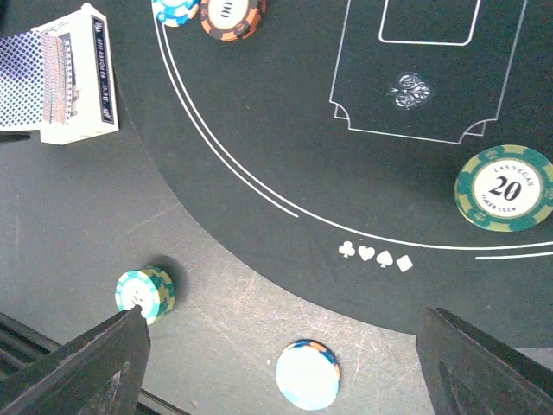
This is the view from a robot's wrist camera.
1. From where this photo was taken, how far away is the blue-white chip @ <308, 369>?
0.208 m
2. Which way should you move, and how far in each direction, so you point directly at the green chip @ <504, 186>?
0.102 m to the right and 0.014 m up
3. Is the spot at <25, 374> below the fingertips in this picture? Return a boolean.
True
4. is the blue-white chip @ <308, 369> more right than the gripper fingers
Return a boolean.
True
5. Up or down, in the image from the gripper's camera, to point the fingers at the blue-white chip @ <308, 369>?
Down
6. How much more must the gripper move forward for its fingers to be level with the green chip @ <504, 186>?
0.074 m
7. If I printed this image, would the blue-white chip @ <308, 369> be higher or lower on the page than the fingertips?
Lower
